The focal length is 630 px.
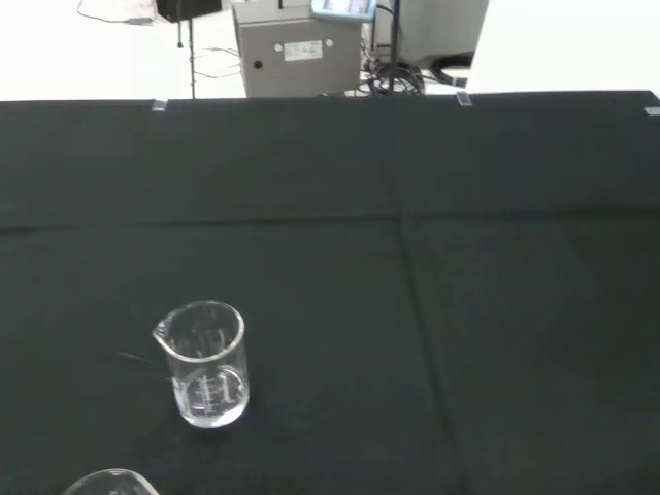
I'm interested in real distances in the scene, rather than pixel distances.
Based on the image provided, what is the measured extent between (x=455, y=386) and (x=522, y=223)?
283 millimetres

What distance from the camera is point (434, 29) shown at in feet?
8.519

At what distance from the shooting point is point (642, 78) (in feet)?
4.712

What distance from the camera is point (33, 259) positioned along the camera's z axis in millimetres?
727

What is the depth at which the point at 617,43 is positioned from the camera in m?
1.525

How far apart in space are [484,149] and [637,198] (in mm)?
217

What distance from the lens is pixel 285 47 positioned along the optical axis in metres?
2.111

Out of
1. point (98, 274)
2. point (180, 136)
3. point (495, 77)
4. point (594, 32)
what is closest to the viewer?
point (98, 274)

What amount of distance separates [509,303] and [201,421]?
0.348 metres

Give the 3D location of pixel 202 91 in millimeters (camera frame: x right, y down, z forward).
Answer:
(-518, -627, 2518)

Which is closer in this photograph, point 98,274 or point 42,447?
point 42,447

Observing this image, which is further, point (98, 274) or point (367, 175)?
point (367, 175)

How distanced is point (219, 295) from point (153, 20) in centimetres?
276.5

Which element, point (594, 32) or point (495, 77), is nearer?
point (594, 32)

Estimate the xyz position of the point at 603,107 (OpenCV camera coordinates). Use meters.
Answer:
(0.441, -0.229, 1.034)

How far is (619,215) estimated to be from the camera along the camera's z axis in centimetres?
81.5

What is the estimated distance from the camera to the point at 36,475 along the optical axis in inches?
20.66

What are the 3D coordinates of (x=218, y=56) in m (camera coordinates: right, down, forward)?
(-0.500, -0.841, 2.765)

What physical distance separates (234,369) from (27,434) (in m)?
0.194

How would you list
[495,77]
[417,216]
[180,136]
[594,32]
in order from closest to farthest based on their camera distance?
[417,216] < [180,136] < [594,32] < [495,77]

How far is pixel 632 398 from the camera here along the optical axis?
597 mm

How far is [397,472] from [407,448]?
26 mm

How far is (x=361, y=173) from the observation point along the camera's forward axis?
0.876 m
